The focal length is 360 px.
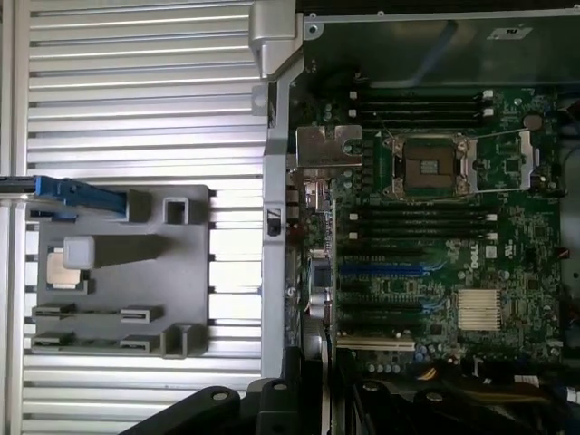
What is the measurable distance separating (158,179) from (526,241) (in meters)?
0.440

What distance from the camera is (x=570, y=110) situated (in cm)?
38.8

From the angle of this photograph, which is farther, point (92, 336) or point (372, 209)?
point (92, 336)

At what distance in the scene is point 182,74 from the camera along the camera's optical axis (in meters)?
0.451

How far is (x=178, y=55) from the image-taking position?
452 mm

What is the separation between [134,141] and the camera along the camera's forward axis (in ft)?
1.487

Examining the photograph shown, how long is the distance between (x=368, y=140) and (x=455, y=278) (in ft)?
0.604

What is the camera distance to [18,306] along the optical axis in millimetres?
456

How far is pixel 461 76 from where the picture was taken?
38.2 cm

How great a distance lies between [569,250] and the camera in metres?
0.391

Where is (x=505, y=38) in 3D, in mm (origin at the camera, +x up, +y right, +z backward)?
(158, 186, -303)

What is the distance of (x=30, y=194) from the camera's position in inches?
11.65

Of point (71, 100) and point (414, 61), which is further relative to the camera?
point (71, 100)

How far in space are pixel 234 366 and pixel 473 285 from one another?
294 millimetres

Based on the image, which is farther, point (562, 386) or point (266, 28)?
point (562, 386)

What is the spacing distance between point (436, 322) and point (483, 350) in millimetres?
60

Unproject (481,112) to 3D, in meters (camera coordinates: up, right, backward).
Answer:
(0.120, 0.212, -0.389)
